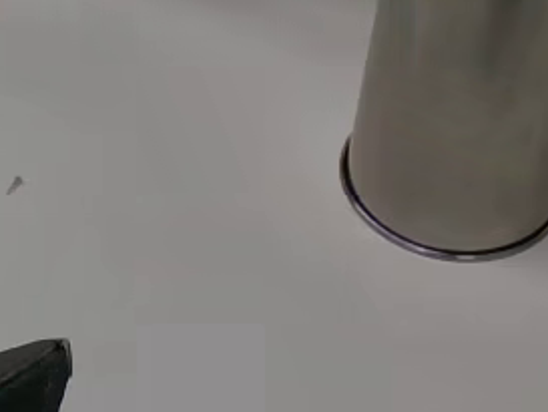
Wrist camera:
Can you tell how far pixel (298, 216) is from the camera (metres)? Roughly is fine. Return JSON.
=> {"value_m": 0.21}
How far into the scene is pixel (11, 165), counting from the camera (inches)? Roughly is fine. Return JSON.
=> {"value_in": 9}
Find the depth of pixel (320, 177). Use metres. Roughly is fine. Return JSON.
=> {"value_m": 0.22}
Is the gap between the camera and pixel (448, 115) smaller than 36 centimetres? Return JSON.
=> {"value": true}
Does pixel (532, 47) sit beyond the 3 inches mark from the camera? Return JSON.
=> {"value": true}
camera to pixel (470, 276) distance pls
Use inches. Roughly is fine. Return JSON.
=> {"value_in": 8}
